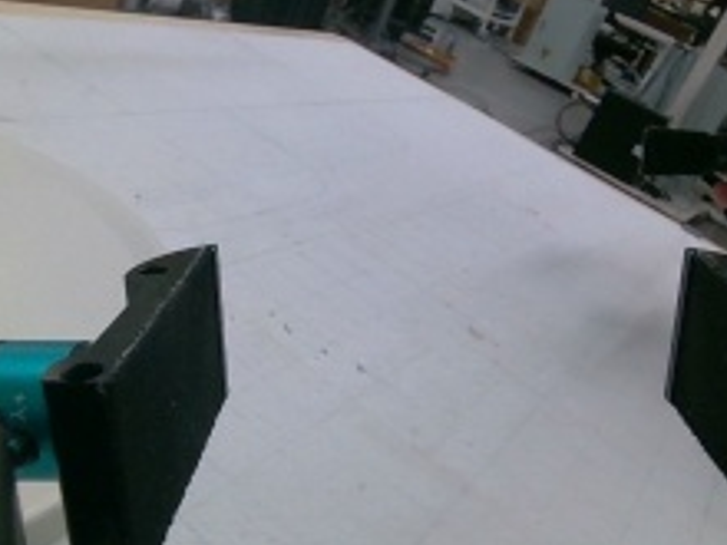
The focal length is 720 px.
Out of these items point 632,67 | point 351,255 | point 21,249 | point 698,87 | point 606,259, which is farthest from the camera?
point 632,67

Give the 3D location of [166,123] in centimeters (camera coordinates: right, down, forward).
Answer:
(-10.5, -8.0, 38.5)

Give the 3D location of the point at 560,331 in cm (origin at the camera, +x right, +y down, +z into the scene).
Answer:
(9.8, 3.0, 35.6)

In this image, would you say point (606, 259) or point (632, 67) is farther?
point (632, 67)

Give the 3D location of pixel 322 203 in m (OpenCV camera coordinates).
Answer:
(-0.021, -0.037, 0.377)

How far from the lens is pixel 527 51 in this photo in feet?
15.861

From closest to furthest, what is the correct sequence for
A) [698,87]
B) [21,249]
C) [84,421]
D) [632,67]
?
[84,421] → [21,249] → [698,87] → [632,67]

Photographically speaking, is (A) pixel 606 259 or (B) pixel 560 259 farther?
(A) pixel 606 259

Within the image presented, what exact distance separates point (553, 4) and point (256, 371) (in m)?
4.963

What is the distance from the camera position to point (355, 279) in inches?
12.64

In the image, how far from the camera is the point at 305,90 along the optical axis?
537 millimetres

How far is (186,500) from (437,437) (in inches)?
3.67

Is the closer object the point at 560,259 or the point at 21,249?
the point at 21,249

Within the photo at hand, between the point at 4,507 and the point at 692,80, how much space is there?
3751mm

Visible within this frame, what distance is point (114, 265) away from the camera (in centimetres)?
24.1

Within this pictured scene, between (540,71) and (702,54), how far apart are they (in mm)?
1616

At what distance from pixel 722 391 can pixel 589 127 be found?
10.898ft

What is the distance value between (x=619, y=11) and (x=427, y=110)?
462.7 centimetres

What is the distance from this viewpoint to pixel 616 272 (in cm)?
46.1

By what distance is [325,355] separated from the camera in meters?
0.263

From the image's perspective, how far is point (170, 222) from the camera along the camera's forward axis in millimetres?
301

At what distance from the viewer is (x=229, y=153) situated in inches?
15.13

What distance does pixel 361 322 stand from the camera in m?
0.293
